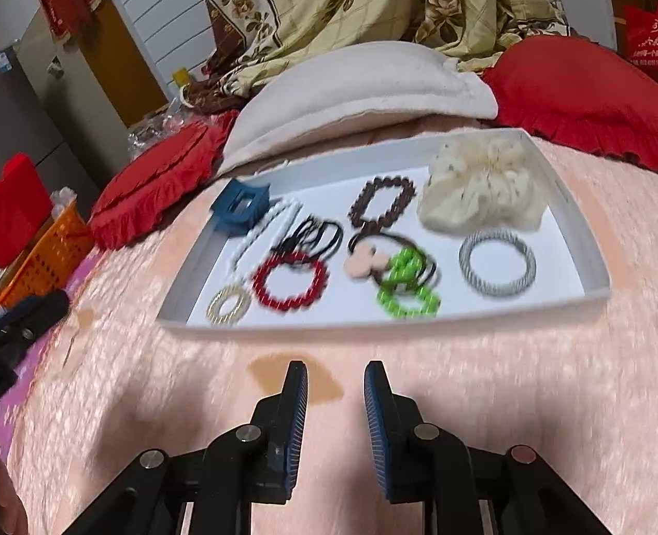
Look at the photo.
I'm wondering how far the shallow white cardboard tray @ (581,233) is from the cream dotted fabric scrunchie @ (479,192).
[A] 8.2 cm
[B] 3.9 cm
[C] 17.1 cm
[D] 1.9 cm
[A]
Tell me the distance from the viewpoint to the shallow white cardboard tray @ (581,233).
[A] 36.9 cm
[B] 17.2 cm
[B]
How far does the spot at (147,100) sit from the pink heart charm @ (364,260)?
[A] 146.9 cm
[B] 282.2 cm
[A]
